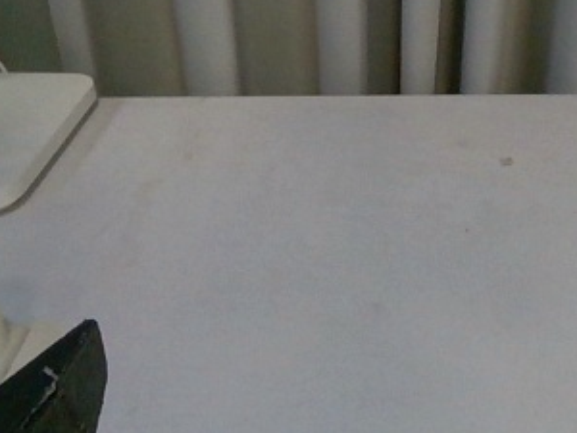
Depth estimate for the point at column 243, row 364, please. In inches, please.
13.5 in
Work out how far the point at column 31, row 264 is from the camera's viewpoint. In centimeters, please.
40.8 cm
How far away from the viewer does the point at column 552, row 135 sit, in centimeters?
49.8 cm
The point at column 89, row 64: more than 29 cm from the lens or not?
yes
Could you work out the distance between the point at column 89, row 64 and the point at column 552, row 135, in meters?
0.349 m
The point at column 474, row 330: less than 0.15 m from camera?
no
